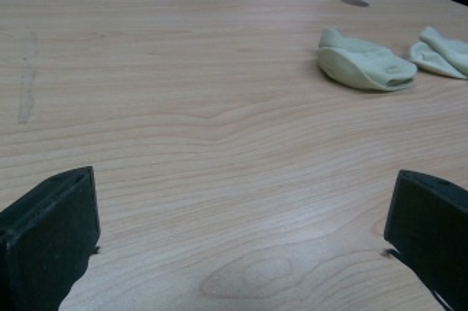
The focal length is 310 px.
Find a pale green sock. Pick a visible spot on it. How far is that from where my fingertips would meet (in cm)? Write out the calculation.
Where the fingertips would meet: pixel (239, 191), depth: about 11.4 cm
Pale green sock: pixel (356, 61), depth: about 28.2 cm
Forward = object depth - fingertip depth = 28.2 - 11.4 = 16.8 cm
Right of the fingertips: about 12.1 cm
Down from the fingertips: about -10.8 cm
Straight-line distance = sqrt(forward^2 + right^2 + down^2) = sqrt(16.8^2 + 12.1^2 + (-10.8)^2) = 23.4 cm
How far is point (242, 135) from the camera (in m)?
0.212
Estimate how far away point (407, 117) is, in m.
0.256
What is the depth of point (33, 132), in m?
0.192
